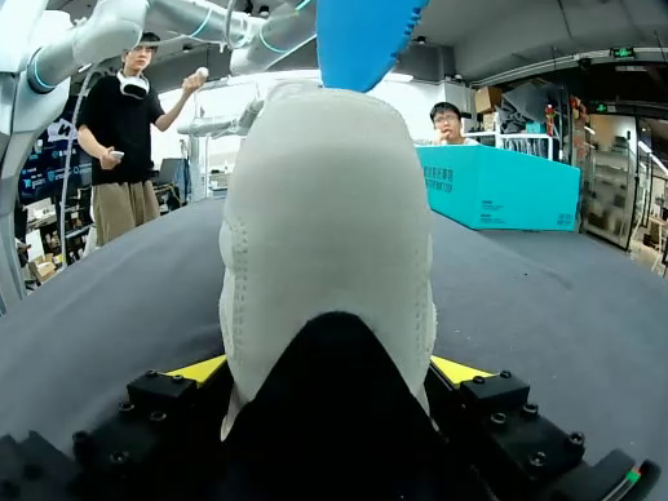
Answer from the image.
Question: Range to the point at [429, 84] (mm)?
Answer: 4371 millimetres

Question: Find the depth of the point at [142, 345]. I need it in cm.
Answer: 13.9 centimetres

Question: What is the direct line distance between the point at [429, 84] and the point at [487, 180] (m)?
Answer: 5.343 metres

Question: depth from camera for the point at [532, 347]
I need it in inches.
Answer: 5.2 inches

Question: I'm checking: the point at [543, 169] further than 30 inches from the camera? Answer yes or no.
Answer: no

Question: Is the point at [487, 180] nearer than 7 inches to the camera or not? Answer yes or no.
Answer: no

